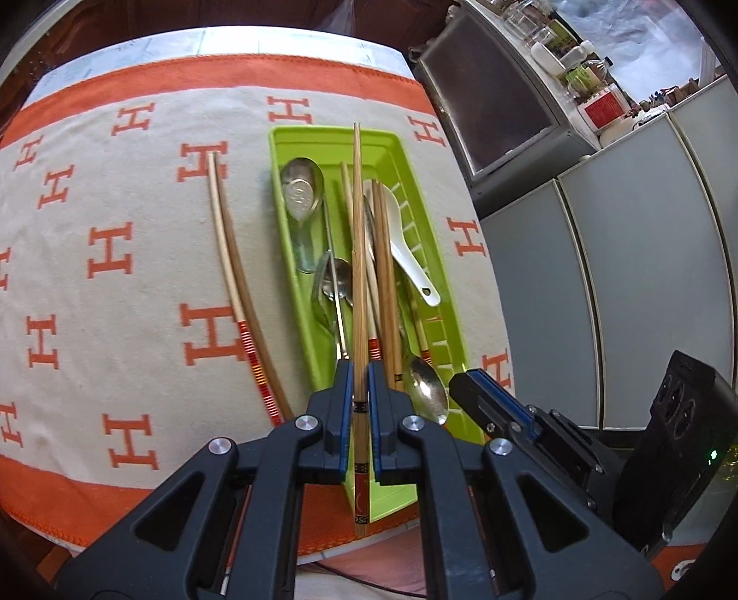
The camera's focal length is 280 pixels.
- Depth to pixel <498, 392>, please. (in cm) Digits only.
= 14.1
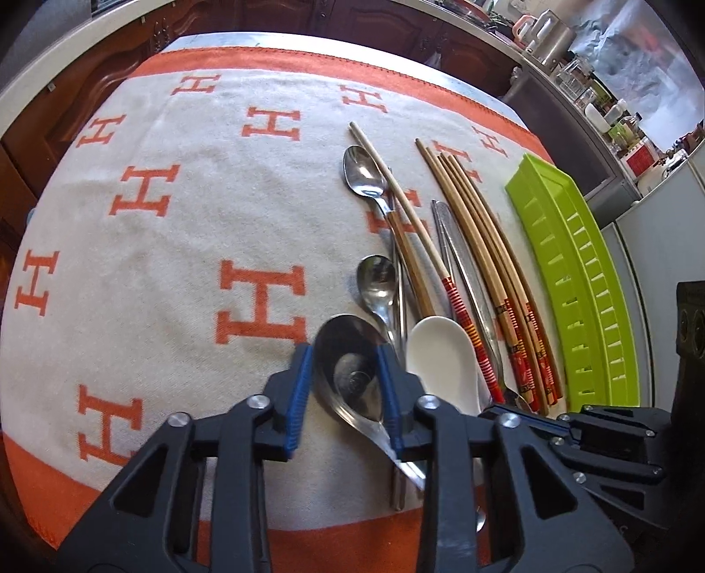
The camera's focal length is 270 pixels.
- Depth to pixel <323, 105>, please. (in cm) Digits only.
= 21.2
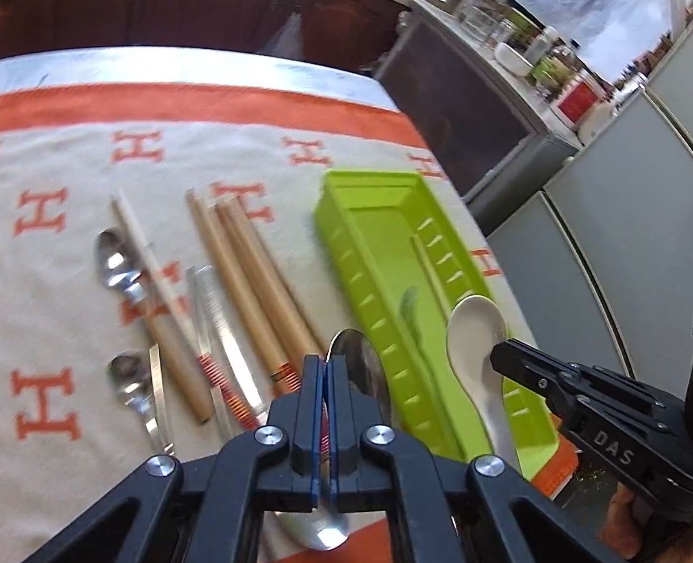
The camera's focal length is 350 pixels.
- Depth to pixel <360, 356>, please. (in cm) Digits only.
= 14.6
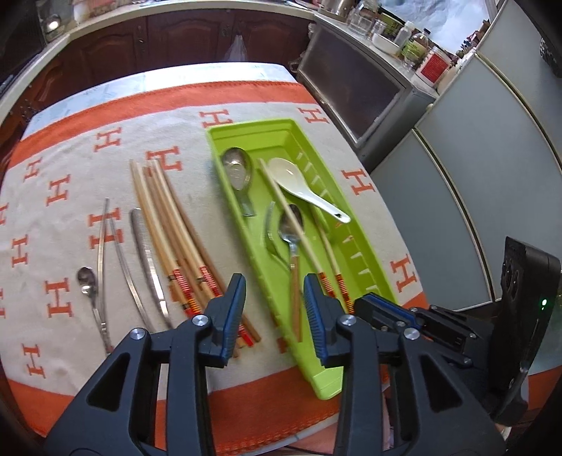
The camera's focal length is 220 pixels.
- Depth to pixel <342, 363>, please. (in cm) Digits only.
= 6.6
